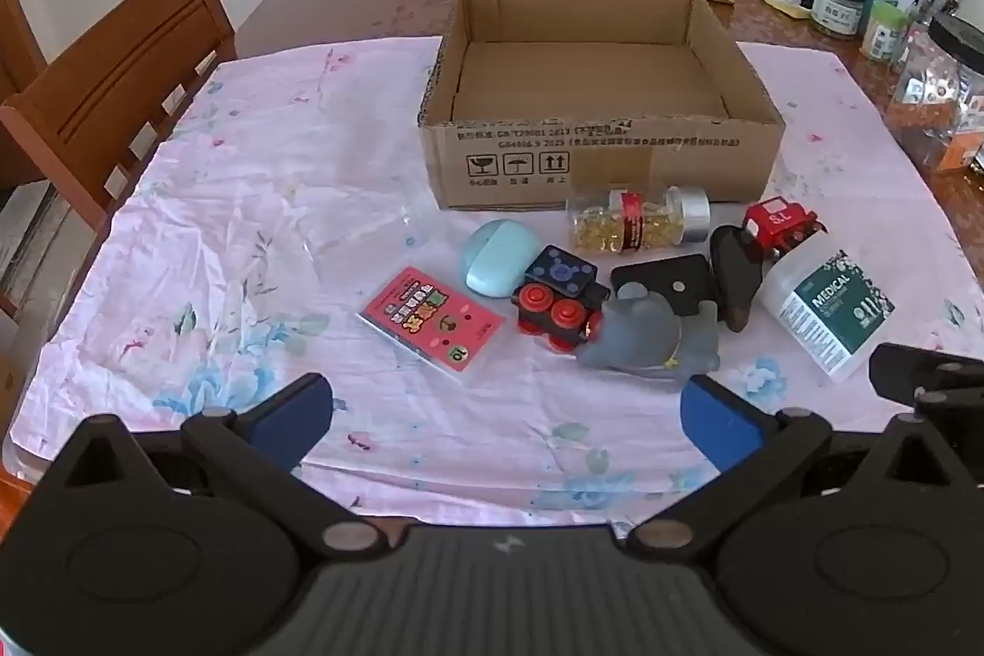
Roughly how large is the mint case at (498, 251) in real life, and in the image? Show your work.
Physical size ≈ 5.7 cm
Endpoints: (475, 294), (517, 220)
Size in pixels = √((517 − 475)² + (294 − 220)²) = 85 px
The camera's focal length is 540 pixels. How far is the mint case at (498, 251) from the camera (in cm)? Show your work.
Depth = focal length × physical size ÷ size in pixels = 540 × 5.7 ÷ 85 = 36.2 cm
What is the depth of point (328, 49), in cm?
55.5
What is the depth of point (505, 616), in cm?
4.5
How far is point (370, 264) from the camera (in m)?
0.36
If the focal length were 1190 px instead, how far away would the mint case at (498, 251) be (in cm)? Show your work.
Depth = focal length × physical size ÷ size in pixels = 1190 × 5.7 ÷ 85 = 79.8 cm
